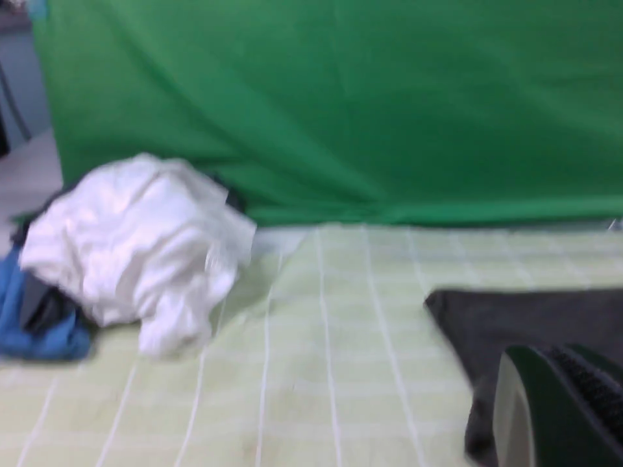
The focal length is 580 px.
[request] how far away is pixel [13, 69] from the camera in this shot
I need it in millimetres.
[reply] about 1108 millimeters
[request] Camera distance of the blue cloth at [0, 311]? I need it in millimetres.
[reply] about 439 millimeters
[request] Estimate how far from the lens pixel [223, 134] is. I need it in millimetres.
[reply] about 635 millimeters
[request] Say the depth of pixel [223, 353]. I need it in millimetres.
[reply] about 433 millimeters
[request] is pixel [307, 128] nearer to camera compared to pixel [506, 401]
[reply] no
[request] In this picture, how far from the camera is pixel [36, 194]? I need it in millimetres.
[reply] about 789 millimeters
